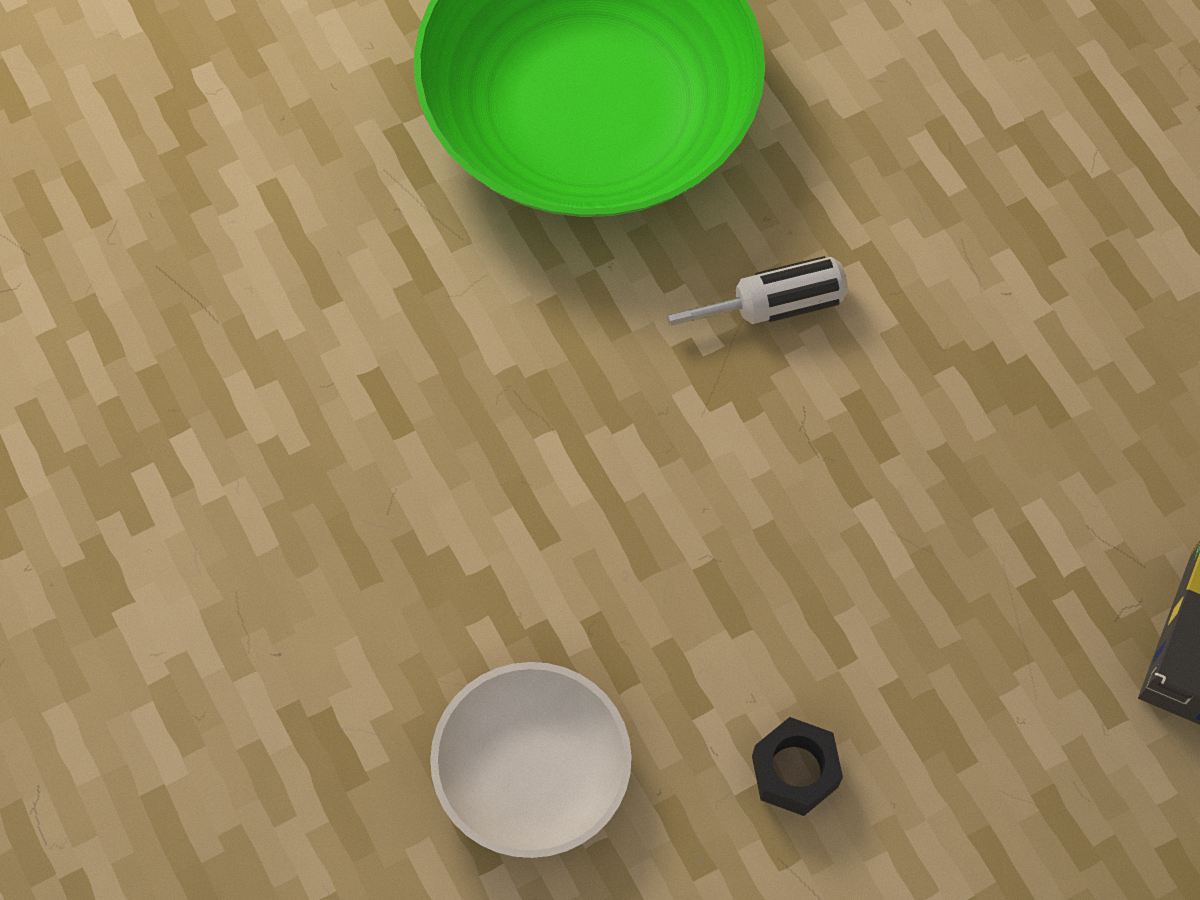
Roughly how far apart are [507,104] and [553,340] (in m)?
0.12

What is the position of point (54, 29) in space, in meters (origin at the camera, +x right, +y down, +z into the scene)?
(-0.254, -0.196, 1.035)

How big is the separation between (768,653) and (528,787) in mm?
114

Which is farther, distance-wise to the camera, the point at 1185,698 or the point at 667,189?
the point at 667,189

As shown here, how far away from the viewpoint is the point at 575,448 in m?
0.95

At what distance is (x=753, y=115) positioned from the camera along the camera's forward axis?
38.52 inches

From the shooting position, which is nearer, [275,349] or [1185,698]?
[1185,698]

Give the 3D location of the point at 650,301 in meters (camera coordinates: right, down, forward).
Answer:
(0.022, -0.066, 0.984)

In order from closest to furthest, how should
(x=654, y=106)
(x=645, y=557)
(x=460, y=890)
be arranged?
(x=460, y=890), (x=645, y=557), (x=654, y=106)

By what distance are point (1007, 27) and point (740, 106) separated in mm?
145

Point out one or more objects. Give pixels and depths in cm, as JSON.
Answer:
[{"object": "nut", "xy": [809, 742], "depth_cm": 89.4}]

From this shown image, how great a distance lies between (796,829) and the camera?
892 mm

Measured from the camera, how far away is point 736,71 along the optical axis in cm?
100.5

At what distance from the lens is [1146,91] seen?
1.03 meters

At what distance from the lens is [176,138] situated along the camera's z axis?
1.01 meters

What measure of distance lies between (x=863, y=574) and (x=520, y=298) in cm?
19.5

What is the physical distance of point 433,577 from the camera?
931 mm

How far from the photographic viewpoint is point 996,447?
3.145 feet
